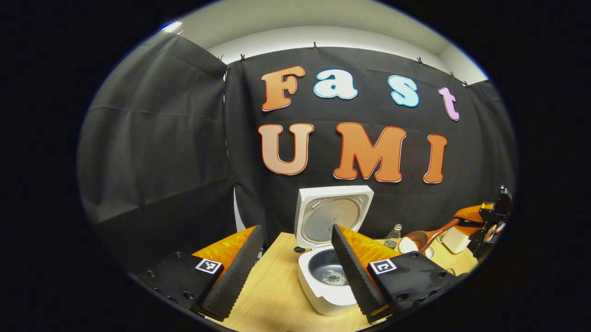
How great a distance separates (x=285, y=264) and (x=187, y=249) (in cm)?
48.0

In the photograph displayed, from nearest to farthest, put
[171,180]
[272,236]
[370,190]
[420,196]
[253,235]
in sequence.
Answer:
[253,235], [370,190], [171,180], [420,196], [272,236]

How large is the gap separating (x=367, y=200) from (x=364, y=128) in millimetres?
427

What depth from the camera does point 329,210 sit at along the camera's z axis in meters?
0.378

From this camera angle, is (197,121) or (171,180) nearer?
(171,180)

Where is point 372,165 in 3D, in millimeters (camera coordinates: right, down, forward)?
(371, -11, 652)

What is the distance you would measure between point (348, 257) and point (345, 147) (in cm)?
64.6

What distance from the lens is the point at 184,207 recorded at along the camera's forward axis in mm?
492

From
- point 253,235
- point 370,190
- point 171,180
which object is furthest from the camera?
point 171,180

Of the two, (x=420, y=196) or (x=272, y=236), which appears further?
(x=272, y=236)

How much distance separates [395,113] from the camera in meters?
0.589

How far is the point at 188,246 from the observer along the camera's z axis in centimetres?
46.2

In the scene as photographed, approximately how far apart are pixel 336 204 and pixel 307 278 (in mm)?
256

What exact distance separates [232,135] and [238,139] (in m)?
0.054

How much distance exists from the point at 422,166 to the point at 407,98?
1.406 feet

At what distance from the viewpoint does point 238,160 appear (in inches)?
34.15

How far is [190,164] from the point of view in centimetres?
55.6

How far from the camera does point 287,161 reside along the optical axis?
0.779 metres

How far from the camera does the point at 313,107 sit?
696 mm

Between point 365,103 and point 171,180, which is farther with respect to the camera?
point 365,103

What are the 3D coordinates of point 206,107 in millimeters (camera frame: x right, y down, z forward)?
(-512, -387, 662)

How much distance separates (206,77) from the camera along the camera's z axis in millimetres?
622

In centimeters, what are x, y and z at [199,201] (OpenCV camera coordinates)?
(-47.0, 19.0, 58.7)
